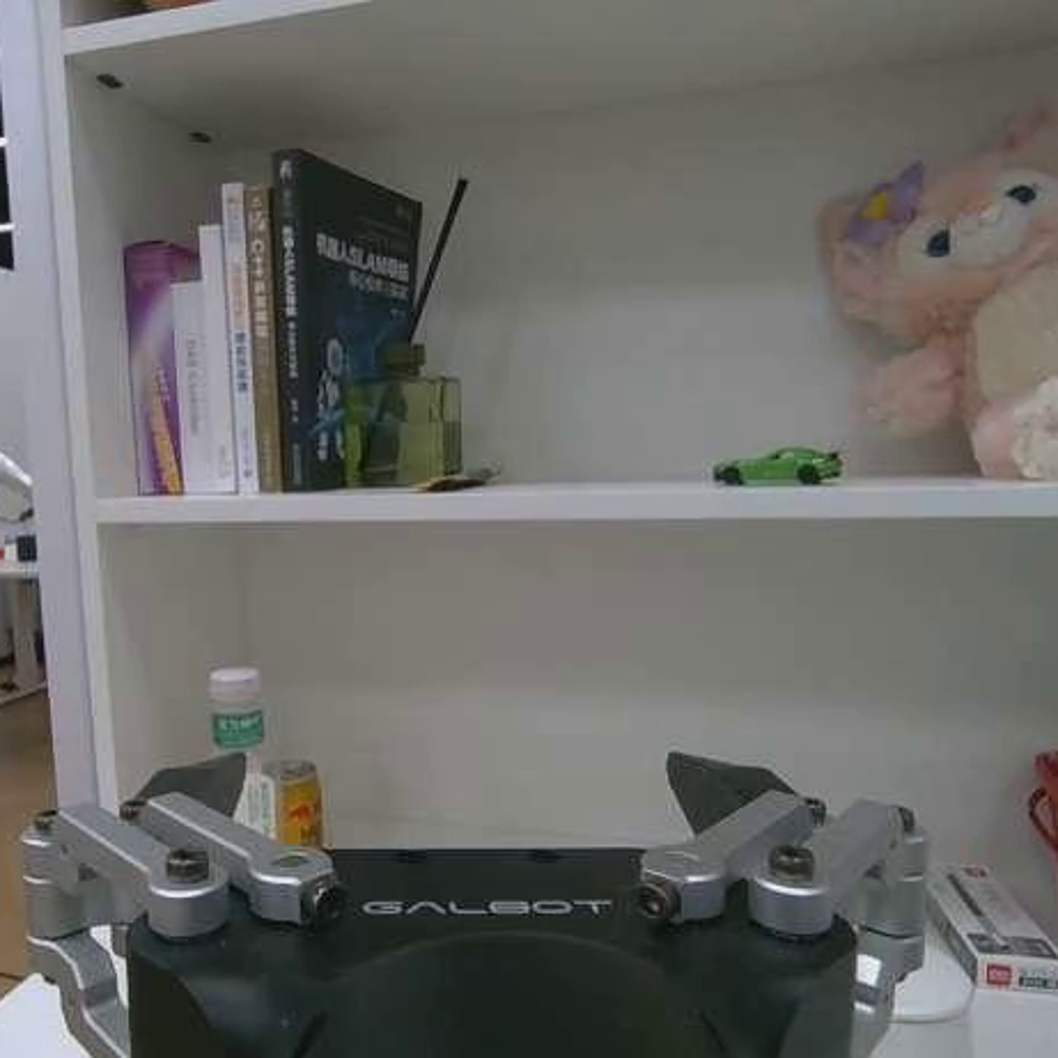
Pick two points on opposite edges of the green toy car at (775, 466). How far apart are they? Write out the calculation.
True span ≈ 8.0 cm
Edges: (714, 468), (840, 464)
Span in pixels = √((840 − 714)² + (468 − 464)²) = 126 px
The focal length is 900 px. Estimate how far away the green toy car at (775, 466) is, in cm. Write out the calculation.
Distance from the camera = focal length × true span / span in pixels = 900 × 8.0 / 126 = 57.1 cm
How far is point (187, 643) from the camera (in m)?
0.836
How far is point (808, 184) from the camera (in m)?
0.740
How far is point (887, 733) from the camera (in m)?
0.777
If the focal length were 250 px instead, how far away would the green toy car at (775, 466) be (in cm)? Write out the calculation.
Distance from the camera = focal length × true span / span in pixels = 250 × 8.0 / 126 = 15.9 cm
